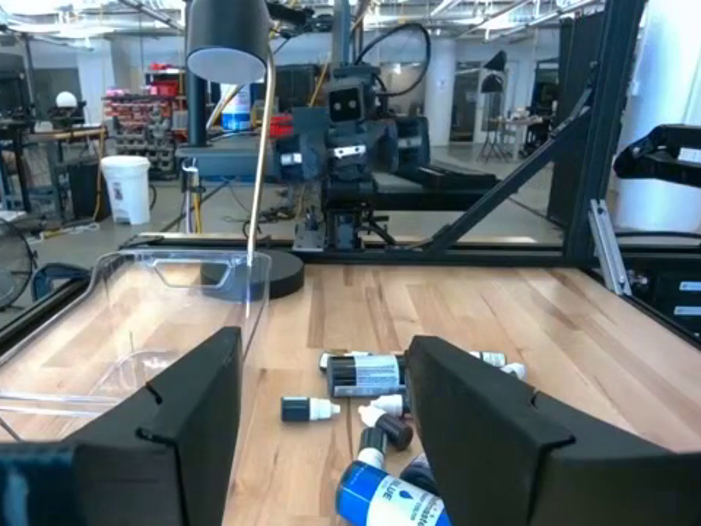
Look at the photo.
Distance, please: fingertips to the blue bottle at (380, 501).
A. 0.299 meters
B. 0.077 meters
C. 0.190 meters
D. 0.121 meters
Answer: C
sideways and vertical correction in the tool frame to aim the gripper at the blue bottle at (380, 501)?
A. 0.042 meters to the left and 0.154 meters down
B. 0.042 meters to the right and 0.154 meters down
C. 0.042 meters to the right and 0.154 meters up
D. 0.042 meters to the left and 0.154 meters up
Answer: B
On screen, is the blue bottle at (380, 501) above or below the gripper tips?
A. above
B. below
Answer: B
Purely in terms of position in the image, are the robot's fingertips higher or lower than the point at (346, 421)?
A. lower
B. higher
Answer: B
